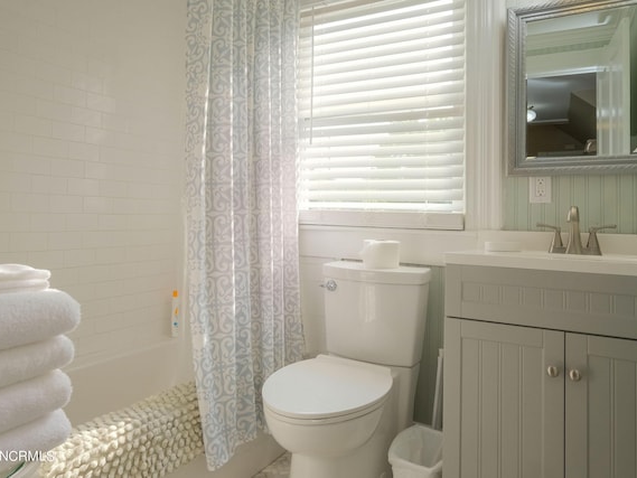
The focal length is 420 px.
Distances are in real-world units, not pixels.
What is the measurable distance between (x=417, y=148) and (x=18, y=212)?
6.17 ft

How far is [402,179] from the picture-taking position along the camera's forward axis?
2124mm

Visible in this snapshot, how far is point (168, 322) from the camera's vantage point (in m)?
2.53

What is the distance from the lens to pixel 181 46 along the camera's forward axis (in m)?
2.60

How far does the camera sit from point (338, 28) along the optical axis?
2285mm

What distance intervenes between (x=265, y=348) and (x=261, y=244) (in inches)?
18.9

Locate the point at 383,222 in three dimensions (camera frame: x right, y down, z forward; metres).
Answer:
(0.32, -0.08, 2.12)

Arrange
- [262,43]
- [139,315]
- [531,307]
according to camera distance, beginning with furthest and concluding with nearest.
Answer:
1. [139,315]
2. [262,43]
3. [531,307]

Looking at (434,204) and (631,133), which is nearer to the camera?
(631,133)

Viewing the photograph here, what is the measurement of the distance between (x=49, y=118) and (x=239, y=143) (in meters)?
0.97

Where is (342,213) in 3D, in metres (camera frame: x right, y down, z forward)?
(0.12, -0.14, 2.23)

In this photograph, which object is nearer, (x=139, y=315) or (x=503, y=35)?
(x=503, y=35)

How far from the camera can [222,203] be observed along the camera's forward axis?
169 cm

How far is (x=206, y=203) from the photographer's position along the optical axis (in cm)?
167

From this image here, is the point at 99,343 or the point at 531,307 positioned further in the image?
the point at 99,343

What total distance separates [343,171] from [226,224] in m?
0.83

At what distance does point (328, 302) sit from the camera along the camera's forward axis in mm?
1944

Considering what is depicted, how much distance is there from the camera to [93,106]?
7.08 feet

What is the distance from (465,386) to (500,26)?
152 centimetres

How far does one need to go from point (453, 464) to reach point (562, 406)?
0.41m

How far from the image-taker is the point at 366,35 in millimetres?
2213

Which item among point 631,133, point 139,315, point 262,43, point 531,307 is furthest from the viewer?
point 139,315

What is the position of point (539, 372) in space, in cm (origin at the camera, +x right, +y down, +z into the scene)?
(68, 41, 132)
